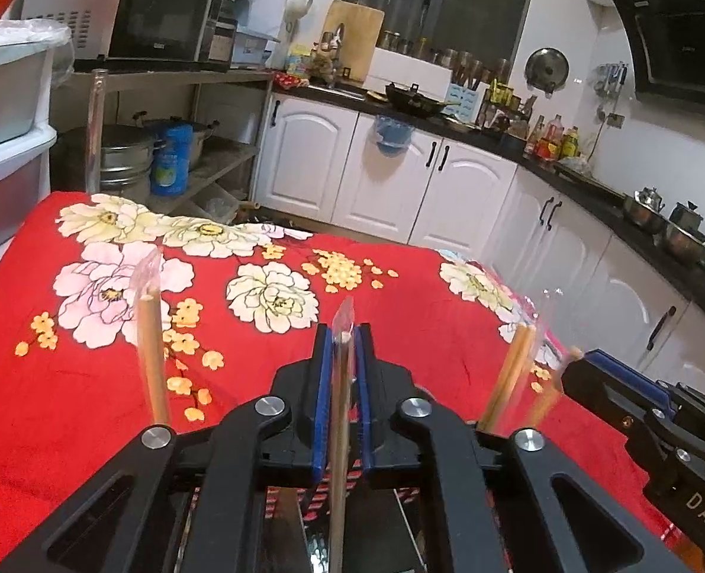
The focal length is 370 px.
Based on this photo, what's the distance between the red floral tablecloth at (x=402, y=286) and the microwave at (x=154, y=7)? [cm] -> about 72.9cm
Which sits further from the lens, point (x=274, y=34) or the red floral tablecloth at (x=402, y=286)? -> point (x=274, y=34)
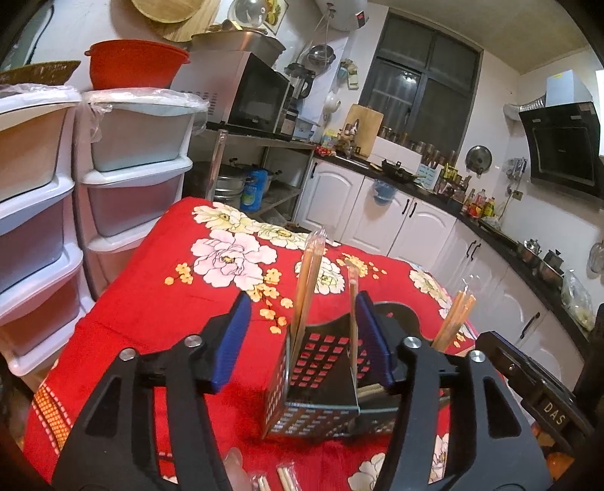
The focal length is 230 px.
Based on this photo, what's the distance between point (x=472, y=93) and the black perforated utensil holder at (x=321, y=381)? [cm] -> about 282.7cm
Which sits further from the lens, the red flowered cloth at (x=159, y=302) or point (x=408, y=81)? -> point (x=408, y=81)
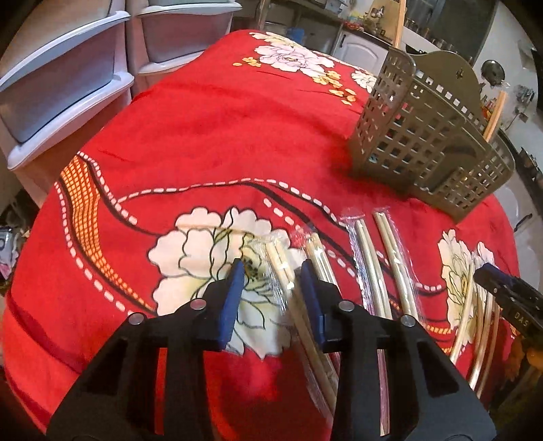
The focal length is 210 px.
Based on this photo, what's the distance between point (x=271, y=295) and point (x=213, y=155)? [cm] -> about 11.1cm
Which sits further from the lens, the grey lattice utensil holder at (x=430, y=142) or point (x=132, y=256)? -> the grey lattice utensil holder at (x=430, y=142)
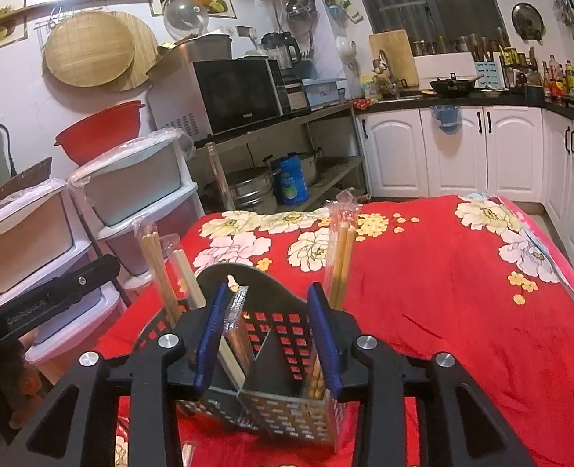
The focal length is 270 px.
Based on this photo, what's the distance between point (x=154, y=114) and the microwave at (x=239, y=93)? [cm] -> about 35.0cm
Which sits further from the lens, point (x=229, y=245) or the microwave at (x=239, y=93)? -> the microwave at (x=239, y=93)
